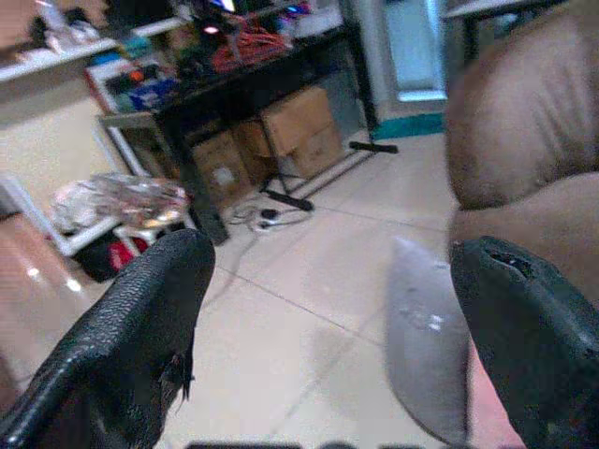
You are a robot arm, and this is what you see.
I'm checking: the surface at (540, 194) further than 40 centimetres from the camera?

Yep.

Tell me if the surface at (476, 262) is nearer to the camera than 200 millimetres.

Yep.

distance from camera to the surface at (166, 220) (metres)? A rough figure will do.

Its depth is about 1.62 metres.

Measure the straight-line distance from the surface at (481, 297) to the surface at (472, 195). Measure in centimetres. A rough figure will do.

I'd say 83 centimetres.

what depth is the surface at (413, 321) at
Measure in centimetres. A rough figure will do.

76 centimetres from the camera.

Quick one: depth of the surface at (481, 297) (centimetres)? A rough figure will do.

Estimated at 9 centimetres.

